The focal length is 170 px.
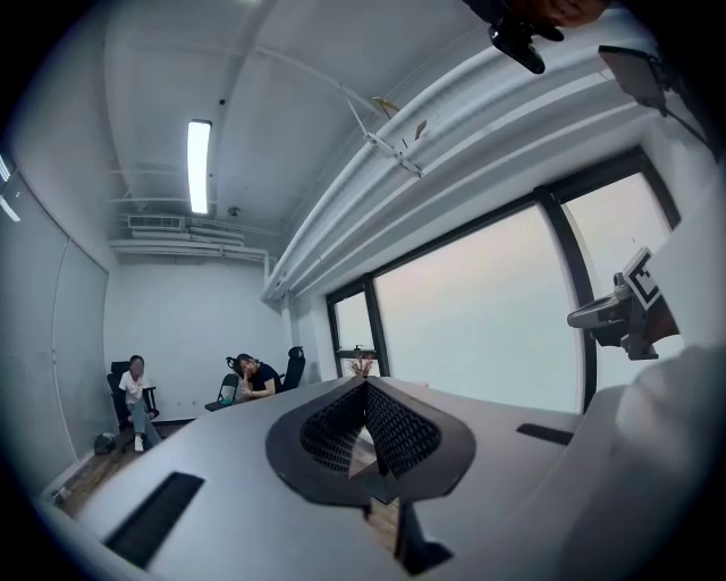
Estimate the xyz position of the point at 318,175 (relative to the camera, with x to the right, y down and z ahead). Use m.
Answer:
(-0.621, -1.600, 2.046)

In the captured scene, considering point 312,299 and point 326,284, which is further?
point 312,299

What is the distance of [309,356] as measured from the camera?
2536 mm

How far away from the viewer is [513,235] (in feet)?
3.02

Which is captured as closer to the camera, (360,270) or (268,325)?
(360,270)

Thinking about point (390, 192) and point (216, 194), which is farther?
point (216, 194)

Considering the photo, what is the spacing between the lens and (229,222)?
7.672 feet

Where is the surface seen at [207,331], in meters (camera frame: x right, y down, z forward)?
(-2.544, 0.650, 2.183)

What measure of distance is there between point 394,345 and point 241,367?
1.66 meters

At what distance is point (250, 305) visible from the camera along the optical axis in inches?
109.04

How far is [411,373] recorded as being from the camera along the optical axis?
1575 mm

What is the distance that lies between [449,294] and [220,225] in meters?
3.38

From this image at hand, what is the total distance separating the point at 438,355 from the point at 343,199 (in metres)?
1.43

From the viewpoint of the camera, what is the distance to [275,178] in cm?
192.1

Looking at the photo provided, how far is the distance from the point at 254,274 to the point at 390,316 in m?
2.71

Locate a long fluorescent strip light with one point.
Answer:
(199,165)

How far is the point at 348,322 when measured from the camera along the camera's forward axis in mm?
2282

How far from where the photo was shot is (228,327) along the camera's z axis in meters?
2.44
